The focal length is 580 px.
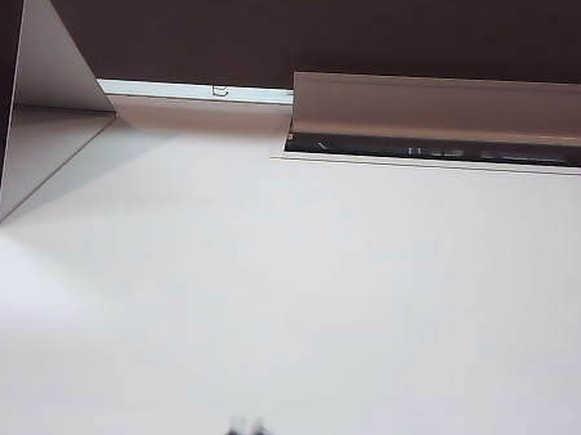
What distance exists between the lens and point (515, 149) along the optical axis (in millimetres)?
589

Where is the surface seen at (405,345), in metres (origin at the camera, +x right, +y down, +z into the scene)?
(0.065, 0.072, 0.329)

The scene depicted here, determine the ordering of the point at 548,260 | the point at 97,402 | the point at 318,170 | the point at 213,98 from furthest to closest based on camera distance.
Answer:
the point at 213,98
the point at 318,170
the point at 548,260
the point at 97,402

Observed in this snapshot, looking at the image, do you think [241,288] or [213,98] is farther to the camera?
[213,98]

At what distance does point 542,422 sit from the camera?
282 millimetres

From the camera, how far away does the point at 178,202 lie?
1.583ft

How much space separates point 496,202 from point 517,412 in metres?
0.23

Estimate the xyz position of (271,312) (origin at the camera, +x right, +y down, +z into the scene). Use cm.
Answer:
(-1.2, 5.8, 35.5)

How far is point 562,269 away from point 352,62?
1.162 ft

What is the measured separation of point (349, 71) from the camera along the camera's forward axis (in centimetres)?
66.4

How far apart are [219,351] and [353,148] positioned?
0.31 metres

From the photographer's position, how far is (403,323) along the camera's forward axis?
1.136ft

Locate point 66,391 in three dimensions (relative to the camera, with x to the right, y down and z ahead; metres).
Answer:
(-0.114, 0.089, 0.301)

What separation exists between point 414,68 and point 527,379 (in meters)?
0.43

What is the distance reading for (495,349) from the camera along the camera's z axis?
327 millimetres

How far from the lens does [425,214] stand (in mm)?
465

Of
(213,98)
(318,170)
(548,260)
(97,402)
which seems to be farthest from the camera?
(213,98)

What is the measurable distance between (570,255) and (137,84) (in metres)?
0.51

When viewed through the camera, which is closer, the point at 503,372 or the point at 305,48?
the point at 503,372

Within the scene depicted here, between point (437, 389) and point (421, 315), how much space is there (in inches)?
2.34

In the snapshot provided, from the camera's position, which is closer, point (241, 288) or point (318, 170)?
point (241, 288)

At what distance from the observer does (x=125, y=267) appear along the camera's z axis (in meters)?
0.40

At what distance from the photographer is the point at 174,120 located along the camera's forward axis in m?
0.66
